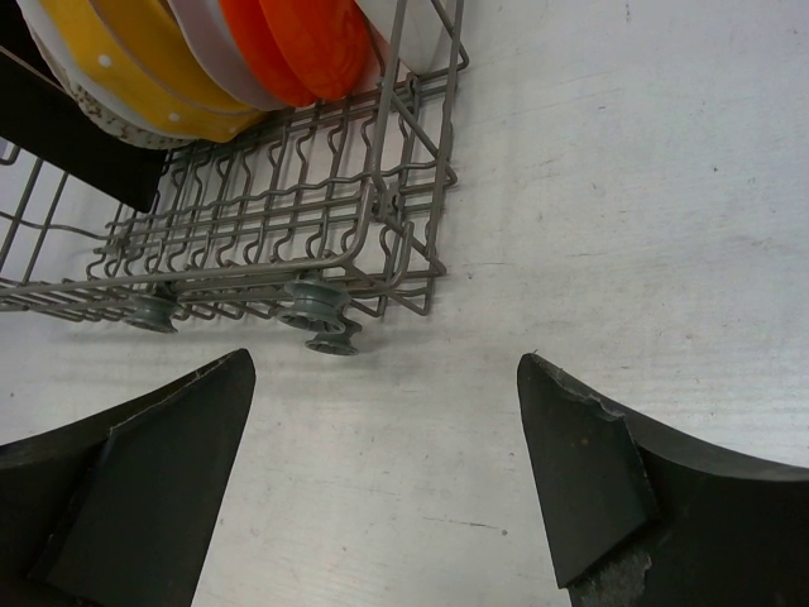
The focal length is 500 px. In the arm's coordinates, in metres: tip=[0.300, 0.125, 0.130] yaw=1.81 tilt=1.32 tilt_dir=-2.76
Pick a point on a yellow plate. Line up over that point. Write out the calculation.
Yellow plate: pixel (127, 65)
Where the gripper would land: (509, 424)
Error right in the picture ≈ -0.172 m
Error up in the picture ≈ 0.202 m
Picture right, in the arm's axes = (cos(yaw), sin(yaw)) = (cos(1.81), sin(1.81)) = (-0.237, 0.972)
Picture up, in the arm's axes = (-sin(yaw), cos(yaw)) = (-0.972, -0.237)
Move = error right * picture right + error up * picture up = -0.172 * (-0.237, 0.972) + 0.202 * (-0.972, -0.237) = (-0.156, -0.215) m
New position = tip + move = (0.300, 0.125) + (-0.156, -0.215) = (0.144, -0.090) m
Distance to move = sqrt((-0.156)^2 + (-0.215)^2) = 0.266 m
Lined up to begin with (within 0.02 m)? 0.266 >= 0.02, so no
